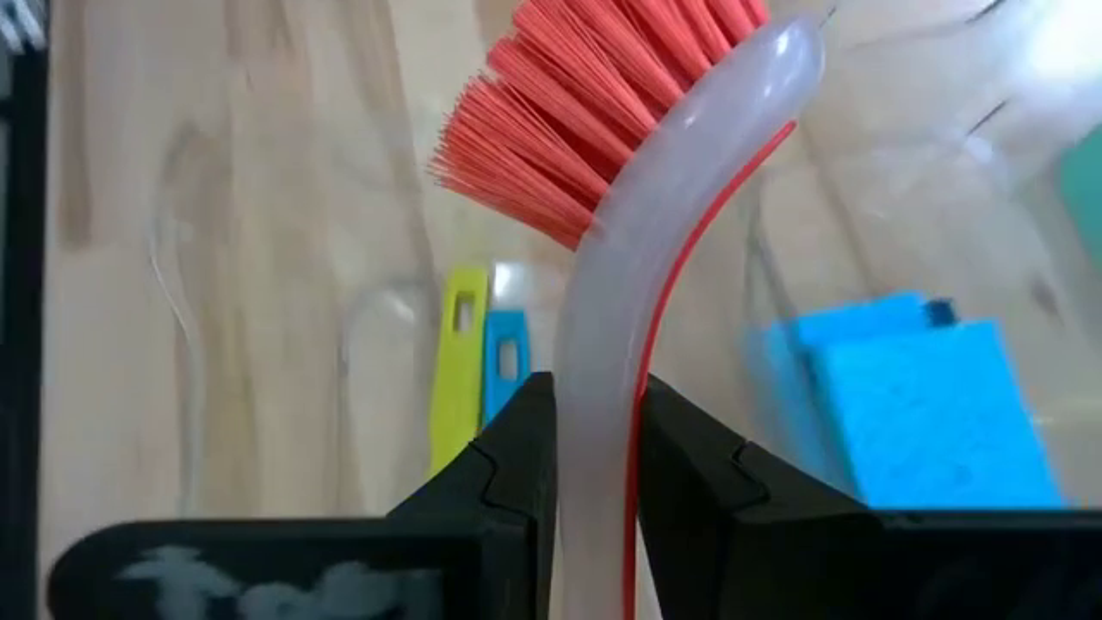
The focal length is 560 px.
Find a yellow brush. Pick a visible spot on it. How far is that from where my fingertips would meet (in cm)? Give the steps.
Where the fingertips would meet: pixel (605, 404), depth ≈ 10.9 cm
Yellow brush: pixel (457, 381), depth ≈ 24.1 cm
Ahead = object depth - fingertip depth = 24.1 - 10.9 = 13.2 cm
Right of the fingertips ≈ -5.1 cm
Down from the fingertips ≈ 1.2 cm
Straight-line distance = sqrt(ahead^2 + right^2 + down^2) = sqrt(13.2^2 + (-5.1)^2 + 1.2^2) = 14.2 cm
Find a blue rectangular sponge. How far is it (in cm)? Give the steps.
Position in the image: (920, 388)
Edge pixels: (848, 459), (1020, 398)
Size in pixels = sqrt((1020 - 848)^2 + (459 - 398)^2) = 182 px
Real size ≈ 6.0 cm
Distance from the camera = focal length * real size / size in pixels = 560 * 6.0 / 182 = 18.5 cm
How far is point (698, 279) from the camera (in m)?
0.253
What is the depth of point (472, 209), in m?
0.267
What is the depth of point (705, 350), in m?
0.245
